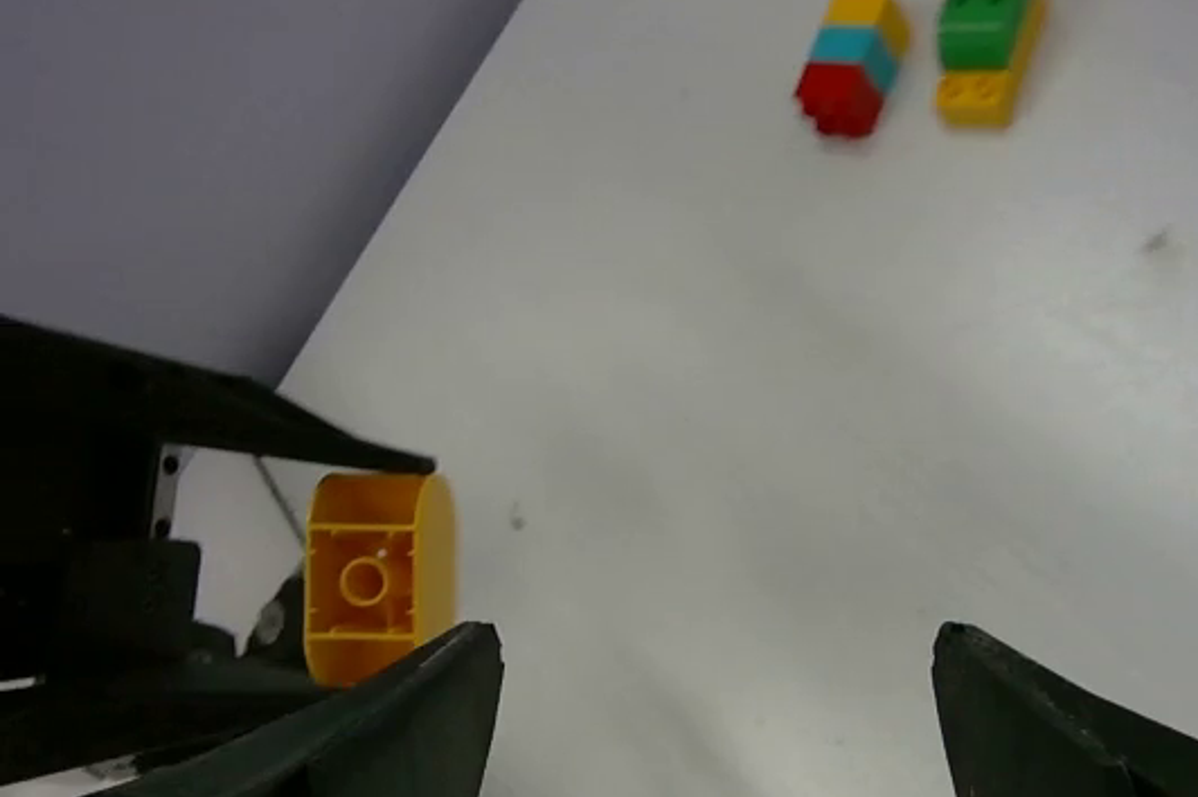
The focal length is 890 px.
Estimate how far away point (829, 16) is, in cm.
43.1
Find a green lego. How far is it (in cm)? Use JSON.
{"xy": [978, 25], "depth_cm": 37.9}
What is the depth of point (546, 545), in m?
0.50
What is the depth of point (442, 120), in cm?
68.8
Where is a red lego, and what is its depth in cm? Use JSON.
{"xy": [838, 97], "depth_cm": 42.0}
